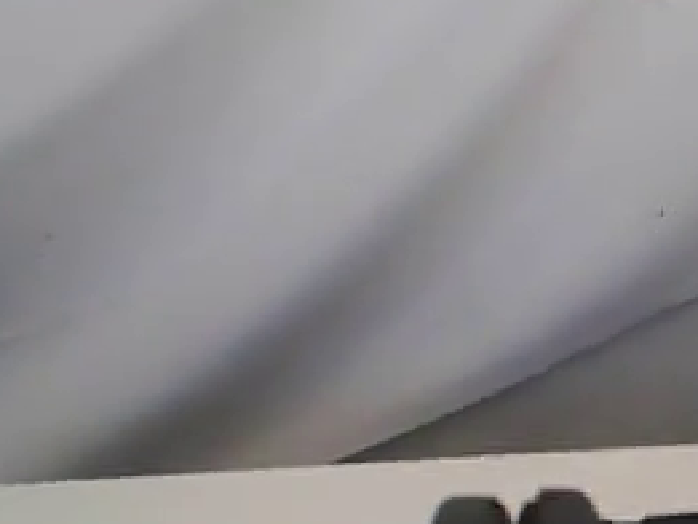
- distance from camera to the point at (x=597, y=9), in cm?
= 91.1
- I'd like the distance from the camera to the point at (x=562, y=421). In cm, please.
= 100.9
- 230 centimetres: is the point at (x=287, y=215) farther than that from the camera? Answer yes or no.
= no
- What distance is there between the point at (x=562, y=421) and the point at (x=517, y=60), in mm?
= 284
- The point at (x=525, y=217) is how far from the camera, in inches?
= 37.6
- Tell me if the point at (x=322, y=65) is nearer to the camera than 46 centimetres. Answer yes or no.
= no
